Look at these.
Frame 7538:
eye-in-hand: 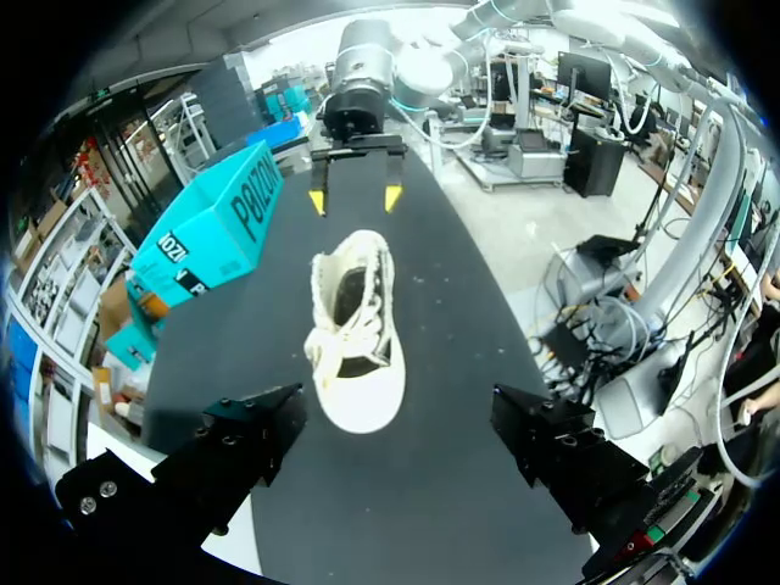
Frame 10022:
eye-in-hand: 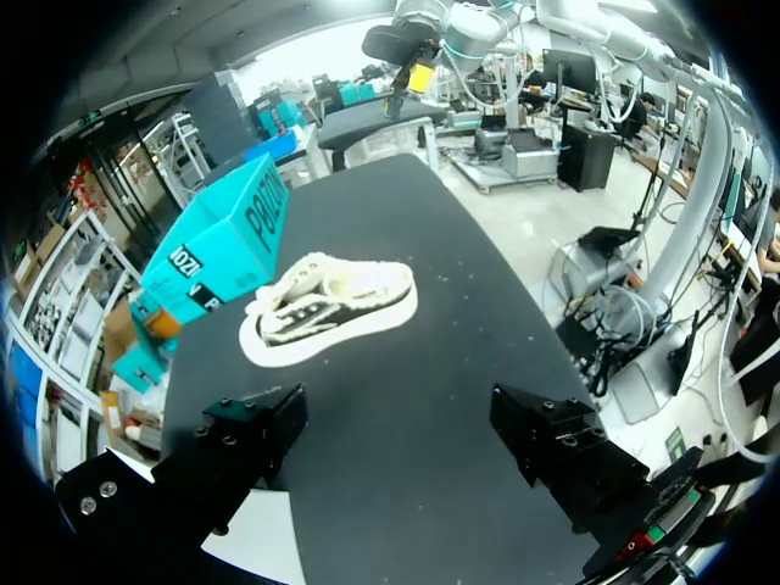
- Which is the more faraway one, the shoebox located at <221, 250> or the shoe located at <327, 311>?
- the shoebox
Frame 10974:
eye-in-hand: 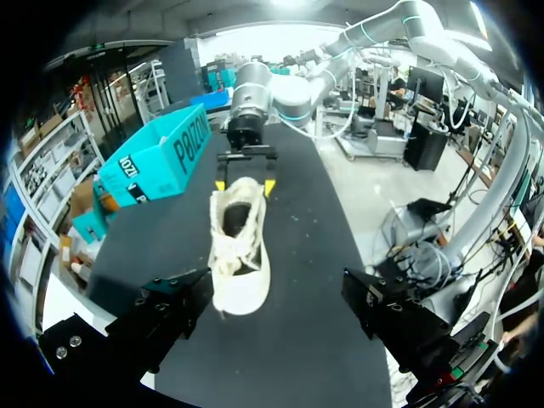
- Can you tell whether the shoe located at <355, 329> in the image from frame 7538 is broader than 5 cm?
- yes
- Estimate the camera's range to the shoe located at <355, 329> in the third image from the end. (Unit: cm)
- about 23.3 cm
